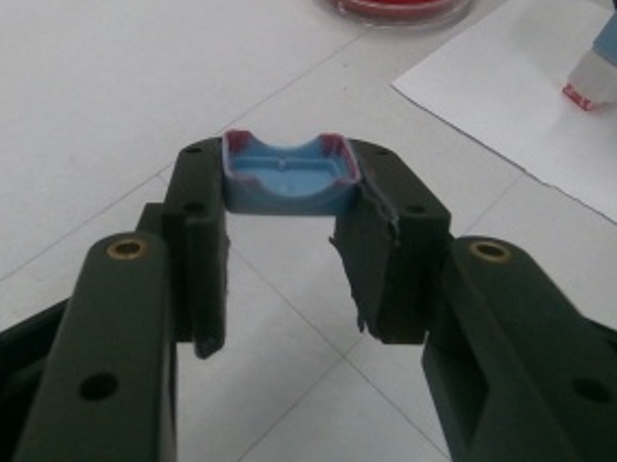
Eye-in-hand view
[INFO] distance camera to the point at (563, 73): 20.7cm.
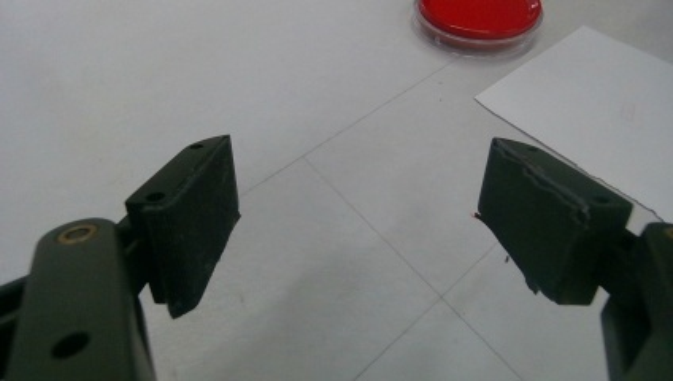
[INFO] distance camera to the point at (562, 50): 21.2cm.
